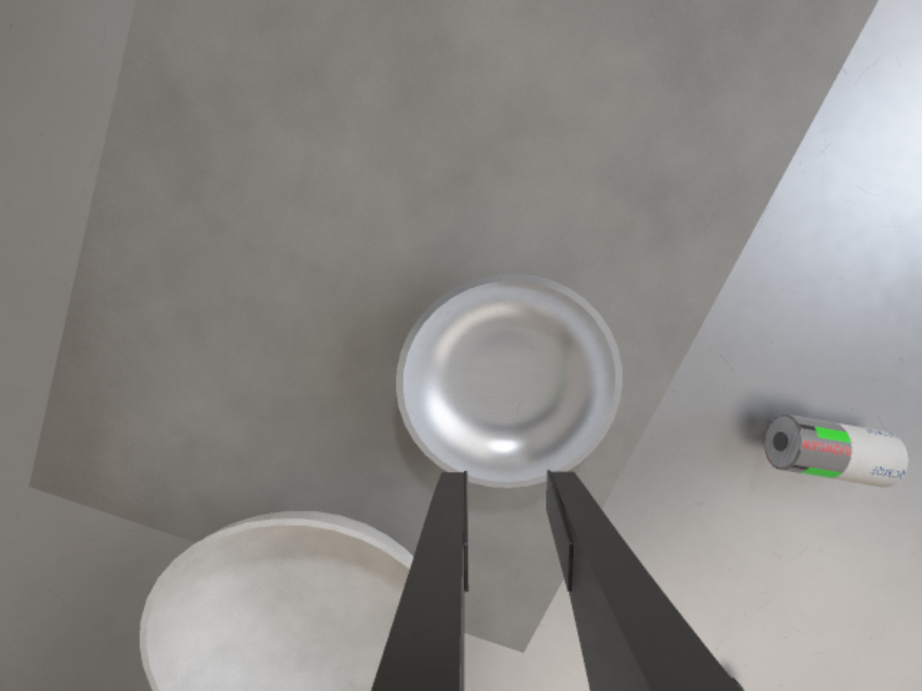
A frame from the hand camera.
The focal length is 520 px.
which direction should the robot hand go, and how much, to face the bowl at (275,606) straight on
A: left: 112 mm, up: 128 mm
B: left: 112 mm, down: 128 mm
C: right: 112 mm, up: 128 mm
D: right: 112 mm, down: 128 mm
B
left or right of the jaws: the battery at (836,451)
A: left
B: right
B
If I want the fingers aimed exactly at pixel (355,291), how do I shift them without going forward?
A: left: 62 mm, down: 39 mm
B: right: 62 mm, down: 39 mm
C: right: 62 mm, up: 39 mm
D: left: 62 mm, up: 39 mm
D
